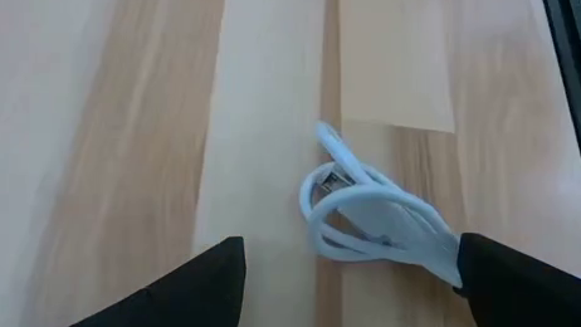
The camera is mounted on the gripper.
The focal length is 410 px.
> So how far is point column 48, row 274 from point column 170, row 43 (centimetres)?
7.8 centimetres
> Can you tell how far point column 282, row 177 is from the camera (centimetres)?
12.4 centimetres
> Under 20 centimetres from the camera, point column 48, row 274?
yes
